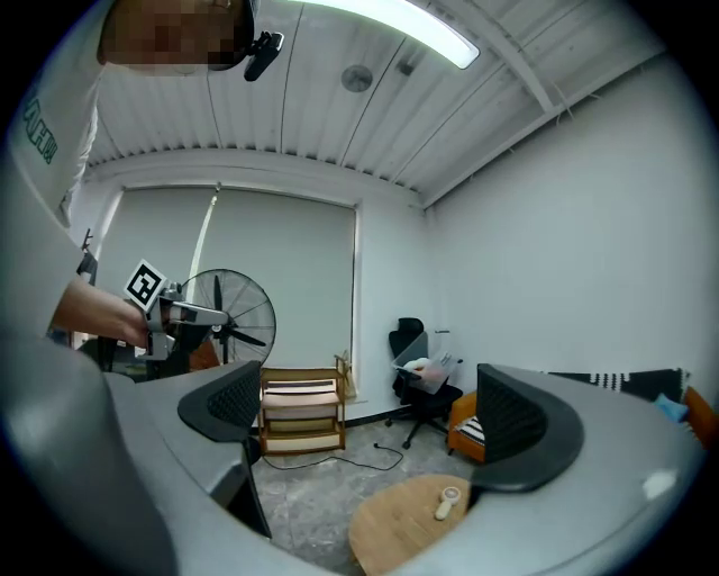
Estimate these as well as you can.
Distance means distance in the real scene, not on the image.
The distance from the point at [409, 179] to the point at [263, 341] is 243 centimetres.
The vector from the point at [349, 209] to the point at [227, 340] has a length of 195 centimetres.
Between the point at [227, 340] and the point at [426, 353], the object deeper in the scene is the point at [426, 353].
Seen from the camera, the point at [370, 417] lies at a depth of 151 centimetres.
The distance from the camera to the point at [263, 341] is 103 centimetres.
